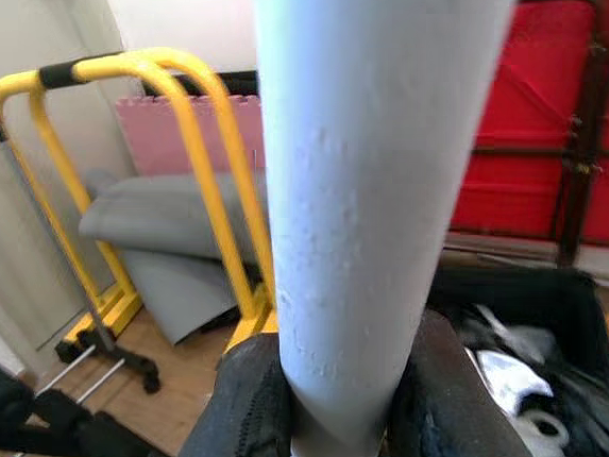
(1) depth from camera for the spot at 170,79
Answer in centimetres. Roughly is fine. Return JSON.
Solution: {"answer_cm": 78}
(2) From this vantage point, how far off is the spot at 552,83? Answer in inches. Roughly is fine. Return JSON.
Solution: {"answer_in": 31}
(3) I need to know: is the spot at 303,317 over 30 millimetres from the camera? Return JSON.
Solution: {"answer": true}
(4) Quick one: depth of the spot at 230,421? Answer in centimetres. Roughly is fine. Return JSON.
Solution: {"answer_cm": 6}
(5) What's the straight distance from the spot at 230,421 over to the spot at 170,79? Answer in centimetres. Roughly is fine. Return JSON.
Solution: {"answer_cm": 81}
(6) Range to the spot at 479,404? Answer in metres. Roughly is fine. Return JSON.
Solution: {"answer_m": 0.06}
